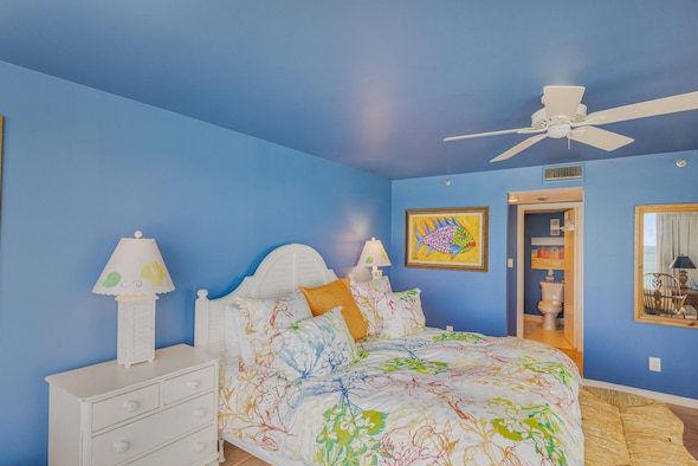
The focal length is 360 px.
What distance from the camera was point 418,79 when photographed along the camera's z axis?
193 centimetres

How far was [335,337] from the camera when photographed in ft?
7.65

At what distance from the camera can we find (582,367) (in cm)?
375

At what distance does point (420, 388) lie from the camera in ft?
6.34

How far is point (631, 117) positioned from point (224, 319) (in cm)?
267

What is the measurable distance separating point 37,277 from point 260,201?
5.12ft

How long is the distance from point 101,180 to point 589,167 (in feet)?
13.6

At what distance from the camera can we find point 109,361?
2056 millimetres

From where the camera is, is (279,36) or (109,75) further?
(109,75)

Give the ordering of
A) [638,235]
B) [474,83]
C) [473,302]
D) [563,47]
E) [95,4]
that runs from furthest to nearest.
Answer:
[473,302], [638,235], [474,83], [563,47], [95,4]

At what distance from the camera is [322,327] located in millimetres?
2336

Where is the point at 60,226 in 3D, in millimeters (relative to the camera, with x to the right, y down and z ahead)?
(-1532, -33, 1905)

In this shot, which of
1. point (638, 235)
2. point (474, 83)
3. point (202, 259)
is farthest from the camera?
point (638, 235)

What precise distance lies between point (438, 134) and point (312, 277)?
165 centimetres

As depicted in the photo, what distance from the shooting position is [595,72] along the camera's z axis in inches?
71.7

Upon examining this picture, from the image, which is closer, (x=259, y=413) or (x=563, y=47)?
(x=563, y=47)

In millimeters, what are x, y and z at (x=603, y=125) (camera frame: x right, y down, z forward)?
(1782, -746, 2603)

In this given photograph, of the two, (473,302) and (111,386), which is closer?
(111,386)

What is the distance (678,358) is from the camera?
129 inches

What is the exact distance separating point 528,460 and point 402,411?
53 centimetres

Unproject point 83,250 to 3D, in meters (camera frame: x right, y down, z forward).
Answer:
(-1.47, 0.10, 1.98)

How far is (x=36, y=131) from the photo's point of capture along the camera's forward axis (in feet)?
6.04

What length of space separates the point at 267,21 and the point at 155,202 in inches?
56.0
